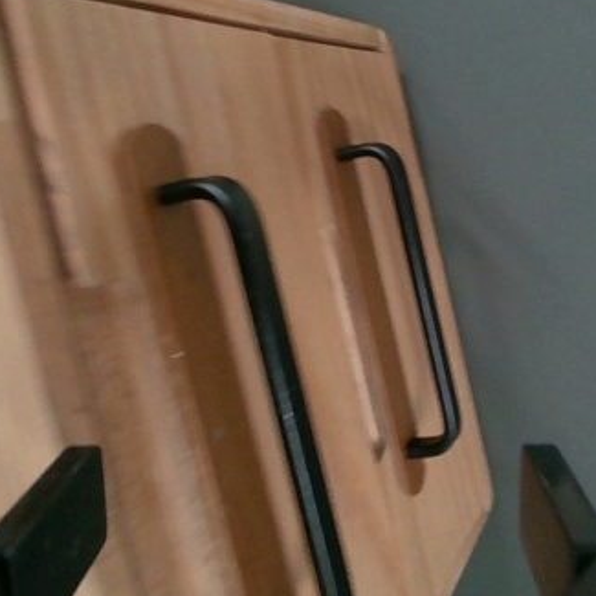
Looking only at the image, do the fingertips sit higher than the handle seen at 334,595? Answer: yes
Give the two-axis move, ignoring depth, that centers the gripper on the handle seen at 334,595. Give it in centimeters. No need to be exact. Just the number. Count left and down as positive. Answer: 0, 8
